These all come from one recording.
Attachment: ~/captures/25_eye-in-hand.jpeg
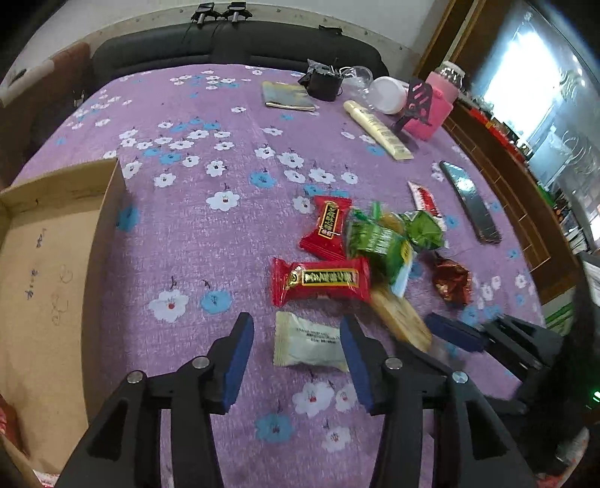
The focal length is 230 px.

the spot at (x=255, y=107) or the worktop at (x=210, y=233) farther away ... the spot at (x=255, y=107)
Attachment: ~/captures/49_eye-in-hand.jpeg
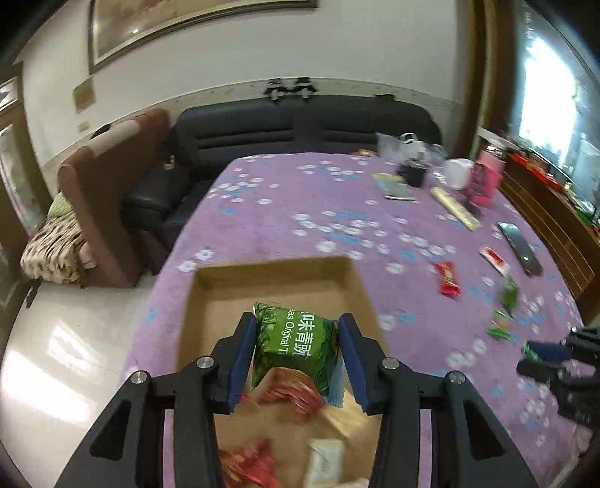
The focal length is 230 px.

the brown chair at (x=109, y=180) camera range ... 33.2 inches
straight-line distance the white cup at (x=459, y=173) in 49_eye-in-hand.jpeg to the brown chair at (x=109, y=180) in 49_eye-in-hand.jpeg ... 57.2 inches
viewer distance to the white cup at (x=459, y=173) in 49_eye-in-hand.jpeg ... 18.0 inches
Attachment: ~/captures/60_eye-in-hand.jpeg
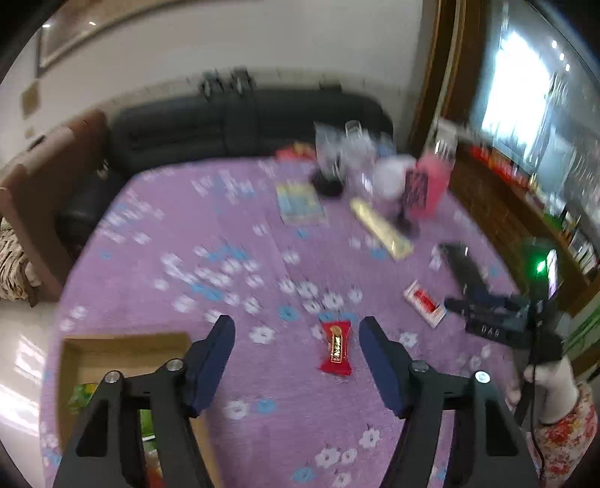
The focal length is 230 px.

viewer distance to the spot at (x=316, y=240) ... 14.7 inches
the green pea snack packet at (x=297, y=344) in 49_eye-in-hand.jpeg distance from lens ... 3.8 inches
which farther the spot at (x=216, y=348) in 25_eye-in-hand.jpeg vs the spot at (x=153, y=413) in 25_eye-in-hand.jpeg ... the spot at (x=216, y=348) in 25_eye-in-hand.jpeg
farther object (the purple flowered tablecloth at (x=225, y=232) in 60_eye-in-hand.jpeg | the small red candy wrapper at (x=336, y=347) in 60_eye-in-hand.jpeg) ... the purple flowered tablecloth
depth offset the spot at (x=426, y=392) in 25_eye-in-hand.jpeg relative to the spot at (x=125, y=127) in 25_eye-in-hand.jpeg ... -5.6 inches
